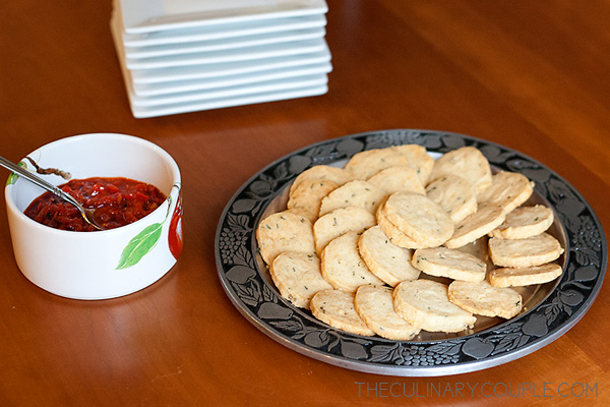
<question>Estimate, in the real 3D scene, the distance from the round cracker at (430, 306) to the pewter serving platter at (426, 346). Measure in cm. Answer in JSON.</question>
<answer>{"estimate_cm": 3.3}</answer>
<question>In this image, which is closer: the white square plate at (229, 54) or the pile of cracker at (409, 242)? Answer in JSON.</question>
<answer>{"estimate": "pile of cracker"}</answer>
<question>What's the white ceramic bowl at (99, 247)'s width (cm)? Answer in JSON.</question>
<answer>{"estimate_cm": 13.1}</answer>
